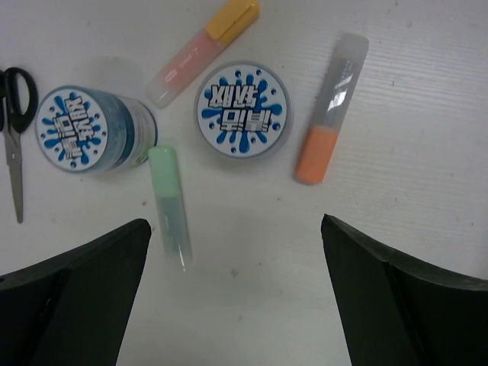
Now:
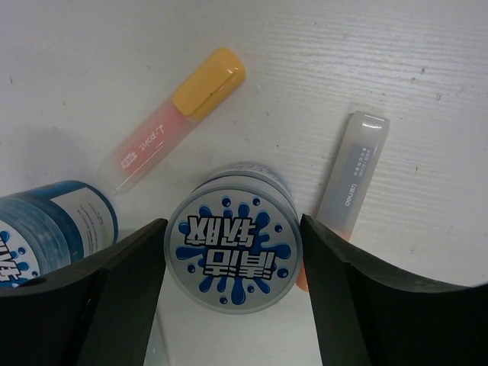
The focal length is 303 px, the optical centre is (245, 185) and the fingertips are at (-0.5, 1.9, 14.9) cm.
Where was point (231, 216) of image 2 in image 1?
[241, 84]
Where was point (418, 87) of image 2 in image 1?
[392, 17]
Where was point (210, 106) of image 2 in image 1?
[232, 33]
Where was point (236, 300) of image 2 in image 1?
[242, 149]
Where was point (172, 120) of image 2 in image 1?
[204, 44]
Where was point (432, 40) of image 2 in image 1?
out of view
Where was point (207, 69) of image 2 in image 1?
[232, 4]
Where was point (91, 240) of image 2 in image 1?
[140, 132]
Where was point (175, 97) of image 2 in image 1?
[207, 26]
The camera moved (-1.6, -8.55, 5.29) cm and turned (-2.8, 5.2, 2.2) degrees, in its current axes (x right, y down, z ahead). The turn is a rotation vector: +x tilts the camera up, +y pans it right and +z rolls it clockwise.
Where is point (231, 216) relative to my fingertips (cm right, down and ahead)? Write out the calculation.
Match in image 1: (241, 84)
Lens distortion: small
With the camera's turn undone = (241, 84) rotated by (2.8, -5.2, -2.2) degrees = (209, 67)
Parallax in y = 67 − 216 = -149 px
Pixels from centre = 67 − 185 = -118 px
Depth = (focal length × move down − pixels from centre × move ahead) / parallax = (303 × (-8.55) − (-118) × 5.29) / (-149) = (-2590.65 − (-624.22)) / (-149) = -1966.43 / (-149) = 13.2 cm
Right of the camera = (x − centre x) × depth / focal length = (231 − 245) × 13.2 / 303 = -0.6 cm
Down from the camera = (y − centre y) × depth / focal length = (216 − 185) × 13.2 / 303 = 1.4 cm
Offset = (right, down, depth) − fingertips = (-0.6, 1.4, 13.2) − (-0.5, 1.9, 14.9) = (-0.1, -0.5, -1.7) cm
Is that point where the fingertips would close? maybe
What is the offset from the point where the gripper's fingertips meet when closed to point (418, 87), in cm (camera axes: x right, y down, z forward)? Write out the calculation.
Match in image 1: (392, 17)
Lens distortion: small
With the camera's turn undone = (392, 17) rotated by (2.8, -5.2, -2.2) degrees = (356, -1)
Parallax in y = -1 − 87 = -88 px
Pixels from centre = -1 − 185 = -186 px
Depth = (focal length × move down − pixels from centre × move ahead) / parallax = (303 × (-8.55) − (-186) × 5.29) / (-88) = (-2590.65 − (-983.94)) / (-88) = -1606.71 / (-88) = 18.3 cm
Right of the camera ≈ 10.6 cm
Down from the camera ≈ -6.0 cm
Offset = (right, down, depth) − fingertips = (10.6, -6.0, 18.3) − (-0.5, 1.9, 14.9) = (11.1, -7.9, 3.4) cm
Is that point where the fingertips would close? no
